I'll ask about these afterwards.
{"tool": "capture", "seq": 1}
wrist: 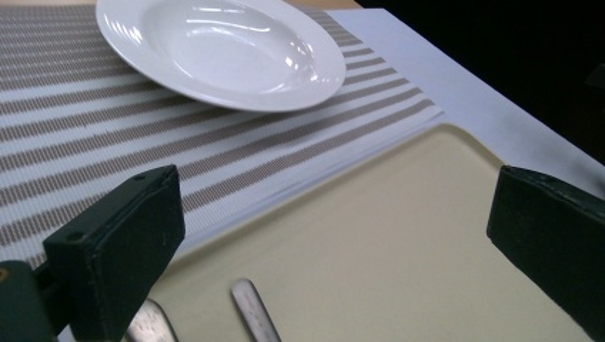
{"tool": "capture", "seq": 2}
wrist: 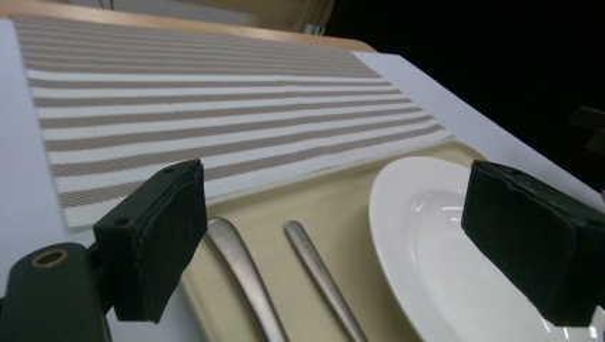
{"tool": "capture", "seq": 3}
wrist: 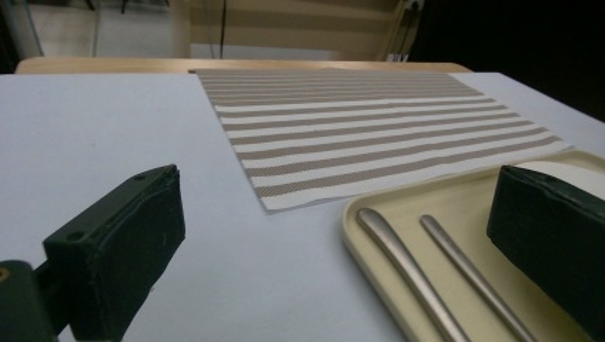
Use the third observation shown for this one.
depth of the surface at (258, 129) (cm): 29.8
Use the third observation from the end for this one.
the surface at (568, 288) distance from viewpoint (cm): 6.9
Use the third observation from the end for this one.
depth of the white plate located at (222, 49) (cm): 30.5
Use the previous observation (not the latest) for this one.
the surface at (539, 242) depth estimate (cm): 7.3
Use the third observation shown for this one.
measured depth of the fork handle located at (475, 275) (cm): 19.9
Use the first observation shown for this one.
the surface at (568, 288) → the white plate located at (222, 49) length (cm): 31.1
